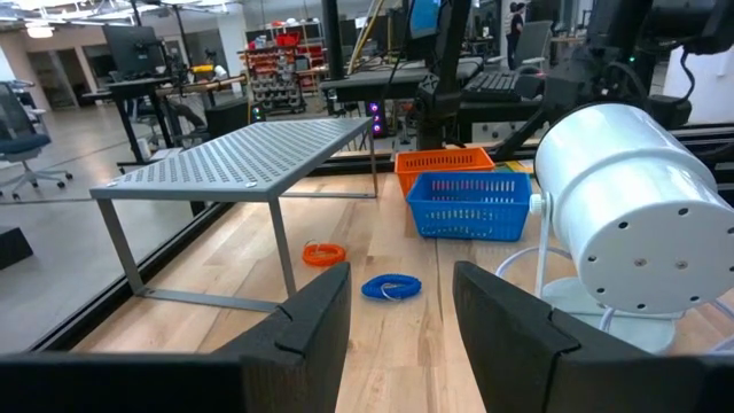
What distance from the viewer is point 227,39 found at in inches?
156.17

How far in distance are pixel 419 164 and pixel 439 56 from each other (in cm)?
18.8

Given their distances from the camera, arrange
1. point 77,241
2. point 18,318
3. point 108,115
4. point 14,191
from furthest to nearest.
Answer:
point 108,115 > point 14,191 > point 77,241 > point 18,318

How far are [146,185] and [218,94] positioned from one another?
438.4 cm

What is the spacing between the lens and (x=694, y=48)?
0.363 metres

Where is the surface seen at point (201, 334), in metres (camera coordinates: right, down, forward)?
(-0.166, 0.123, 0.363)

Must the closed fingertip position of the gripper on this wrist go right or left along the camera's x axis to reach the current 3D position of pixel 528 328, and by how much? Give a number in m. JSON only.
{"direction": "right", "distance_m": 0.018}

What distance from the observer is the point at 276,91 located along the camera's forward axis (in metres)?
4.104

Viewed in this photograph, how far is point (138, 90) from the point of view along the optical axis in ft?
11.212

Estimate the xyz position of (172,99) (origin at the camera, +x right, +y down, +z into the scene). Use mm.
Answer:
(-2105, -1179, 3924)

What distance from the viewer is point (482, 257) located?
43.6 cm

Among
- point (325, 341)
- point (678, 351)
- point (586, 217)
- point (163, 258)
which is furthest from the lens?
point (163, 258)

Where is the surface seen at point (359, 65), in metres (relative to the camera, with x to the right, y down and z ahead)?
(-0.039, -0.514, 1.322)

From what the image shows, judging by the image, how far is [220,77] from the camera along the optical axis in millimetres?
4003

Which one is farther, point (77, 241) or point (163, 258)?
point (77, 241)

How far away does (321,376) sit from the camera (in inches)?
2.72

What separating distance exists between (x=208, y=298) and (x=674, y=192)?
1.399ft

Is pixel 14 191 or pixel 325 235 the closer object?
pixel 325 235

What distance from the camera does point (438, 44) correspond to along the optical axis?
635mm

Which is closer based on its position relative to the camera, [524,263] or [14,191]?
[524,263]

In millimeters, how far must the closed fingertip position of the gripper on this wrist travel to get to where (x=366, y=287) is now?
292

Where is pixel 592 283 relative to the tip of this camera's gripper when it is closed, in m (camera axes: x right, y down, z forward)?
(0.135, 0.029, 0.131)

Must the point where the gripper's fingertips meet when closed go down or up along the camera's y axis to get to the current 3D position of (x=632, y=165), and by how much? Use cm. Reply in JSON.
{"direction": "up", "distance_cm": 4.8}

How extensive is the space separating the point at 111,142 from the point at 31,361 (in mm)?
5181

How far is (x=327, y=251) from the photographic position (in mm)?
474

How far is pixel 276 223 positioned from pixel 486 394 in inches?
11.11

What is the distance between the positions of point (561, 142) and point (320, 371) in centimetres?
30.4
